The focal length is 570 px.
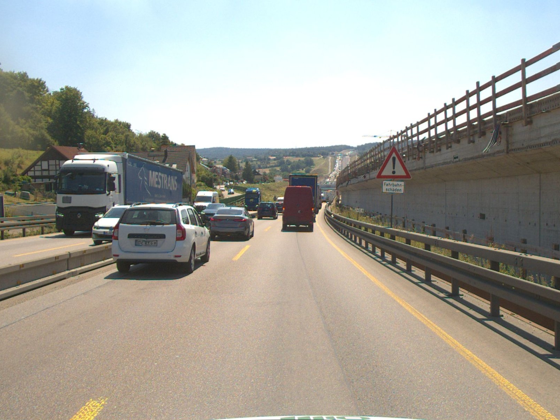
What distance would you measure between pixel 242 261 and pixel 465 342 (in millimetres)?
9923

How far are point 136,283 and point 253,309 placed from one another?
358 cm

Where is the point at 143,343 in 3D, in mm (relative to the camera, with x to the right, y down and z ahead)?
(-1531, 1428, 6398)

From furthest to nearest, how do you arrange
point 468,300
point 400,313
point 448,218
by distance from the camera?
point 448,218
point 468,300
point 400,313

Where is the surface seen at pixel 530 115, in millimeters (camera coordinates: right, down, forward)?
(6685, -2399, 14913)

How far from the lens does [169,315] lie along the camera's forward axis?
26.5 feet

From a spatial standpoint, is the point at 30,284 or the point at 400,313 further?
the point at 30,284

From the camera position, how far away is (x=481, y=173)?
68.6 ft

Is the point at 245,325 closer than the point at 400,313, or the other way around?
the point at 245,325

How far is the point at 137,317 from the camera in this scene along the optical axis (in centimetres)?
791

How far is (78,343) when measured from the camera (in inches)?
249

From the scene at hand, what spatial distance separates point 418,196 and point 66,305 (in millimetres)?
26553

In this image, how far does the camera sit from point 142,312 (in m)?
8.31

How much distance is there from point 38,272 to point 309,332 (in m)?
6.00

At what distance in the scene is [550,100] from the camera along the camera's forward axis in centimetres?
1384

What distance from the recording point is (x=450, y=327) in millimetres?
7344

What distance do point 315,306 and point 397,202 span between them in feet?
104

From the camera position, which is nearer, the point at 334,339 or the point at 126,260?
the point at 334,339

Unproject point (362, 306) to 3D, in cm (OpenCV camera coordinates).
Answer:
(129, 145, 886)

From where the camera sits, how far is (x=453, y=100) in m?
20.9

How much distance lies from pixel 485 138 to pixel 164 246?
11637 millimetres

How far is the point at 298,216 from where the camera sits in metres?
34.2

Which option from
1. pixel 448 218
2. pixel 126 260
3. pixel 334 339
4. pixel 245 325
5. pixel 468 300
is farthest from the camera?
pixel 448 218
